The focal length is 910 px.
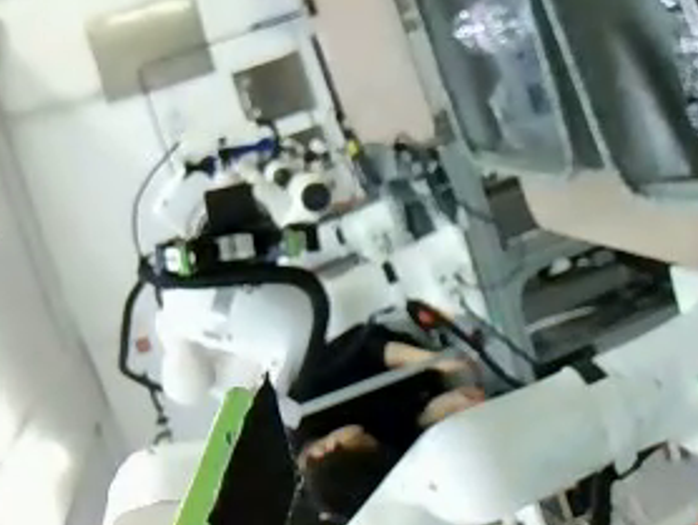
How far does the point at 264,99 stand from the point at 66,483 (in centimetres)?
286.1

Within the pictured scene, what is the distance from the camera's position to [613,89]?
0.579 metres

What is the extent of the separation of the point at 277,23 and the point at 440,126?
4444mm

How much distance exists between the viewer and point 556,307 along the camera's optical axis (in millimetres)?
2081

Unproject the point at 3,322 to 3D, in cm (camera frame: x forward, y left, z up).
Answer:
(461.0, 181.2, -34.4)

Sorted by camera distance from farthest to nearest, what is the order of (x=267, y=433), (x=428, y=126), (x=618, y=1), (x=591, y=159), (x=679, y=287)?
(x=428, y=126) > (x=679, y=287) > (x=591, y=159) > (x=618, y=1) > (x=267, y=433)

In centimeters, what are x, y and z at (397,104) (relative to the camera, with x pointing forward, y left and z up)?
(202.3, -10.6, 35.0)

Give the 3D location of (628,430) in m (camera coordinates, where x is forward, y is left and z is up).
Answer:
(0.872, -0.271, -0.171)

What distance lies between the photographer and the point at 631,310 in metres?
2.160

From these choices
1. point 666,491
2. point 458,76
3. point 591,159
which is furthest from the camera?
point 666,491

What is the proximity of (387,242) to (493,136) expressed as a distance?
4.639ft

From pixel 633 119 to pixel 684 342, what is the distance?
0.399 m

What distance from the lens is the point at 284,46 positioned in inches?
237.93

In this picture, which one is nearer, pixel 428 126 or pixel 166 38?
pixel 428 126

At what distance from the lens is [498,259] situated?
191.4cm

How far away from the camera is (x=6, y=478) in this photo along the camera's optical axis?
374.6 cm

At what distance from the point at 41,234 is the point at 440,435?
5622 millimetres

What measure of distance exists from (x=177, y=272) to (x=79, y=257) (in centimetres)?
556.2

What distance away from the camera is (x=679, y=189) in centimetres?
52.6

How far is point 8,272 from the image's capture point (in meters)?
5.049

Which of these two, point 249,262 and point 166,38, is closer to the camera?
point 249,262

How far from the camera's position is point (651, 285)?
2256 mm
